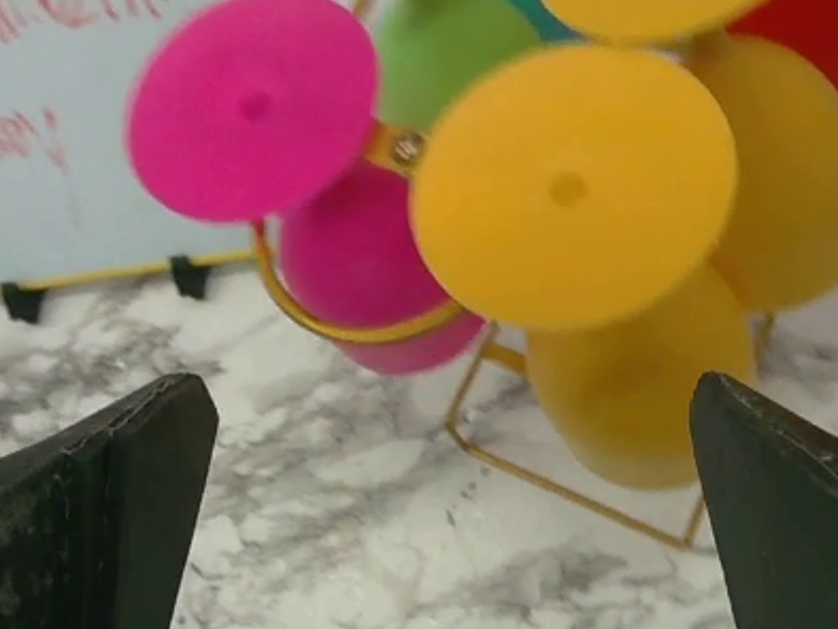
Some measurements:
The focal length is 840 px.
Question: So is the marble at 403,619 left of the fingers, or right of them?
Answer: left

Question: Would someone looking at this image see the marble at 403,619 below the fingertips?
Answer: yes

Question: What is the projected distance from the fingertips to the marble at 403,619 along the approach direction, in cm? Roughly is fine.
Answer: 9 cm

